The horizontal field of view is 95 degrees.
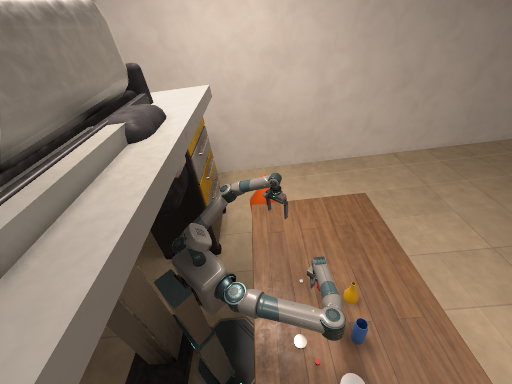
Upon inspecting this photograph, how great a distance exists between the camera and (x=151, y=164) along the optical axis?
29.56 inches

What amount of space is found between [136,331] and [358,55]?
4.143 m

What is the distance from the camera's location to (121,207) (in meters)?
0.581

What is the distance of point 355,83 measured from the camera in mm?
3611

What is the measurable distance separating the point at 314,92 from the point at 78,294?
12.832ft

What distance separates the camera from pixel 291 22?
313.1 cm

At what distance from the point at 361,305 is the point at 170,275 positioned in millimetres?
1123

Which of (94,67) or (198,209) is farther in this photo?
(198,209)

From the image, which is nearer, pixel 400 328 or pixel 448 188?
pixel 400 328

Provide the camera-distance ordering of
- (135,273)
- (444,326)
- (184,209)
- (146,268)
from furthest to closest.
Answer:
1. (146,268)
2. (184,209)
3. (135,273)
4. (444,326)

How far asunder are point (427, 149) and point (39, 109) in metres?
5.270

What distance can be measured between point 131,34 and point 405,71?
3984 mm

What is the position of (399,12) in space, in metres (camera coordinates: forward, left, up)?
(3.096, -1.907, 2.385)

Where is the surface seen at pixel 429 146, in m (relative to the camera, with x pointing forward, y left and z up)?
(4.294, -3.197, 0.839)

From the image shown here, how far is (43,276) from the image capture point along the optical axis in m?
0.435

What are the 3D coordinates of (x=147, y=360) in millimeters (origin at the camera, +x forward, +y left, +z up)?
(1921, 894, -1389)

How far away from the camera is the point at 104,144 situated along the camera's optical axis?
2.546 feet

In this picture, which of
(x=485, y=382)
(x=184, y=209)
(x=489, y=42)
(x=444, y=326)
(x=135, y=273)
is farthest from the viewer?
(x=489, y=42)

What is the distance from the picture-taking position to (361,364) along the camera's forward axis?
117.8cm

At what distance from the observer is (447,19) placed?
3.155 m

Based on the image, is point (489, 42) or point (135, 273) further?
point (489, 42)

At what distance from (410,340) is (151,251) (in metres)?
2.897

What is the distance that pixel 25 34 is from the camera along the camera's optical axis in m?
0.650
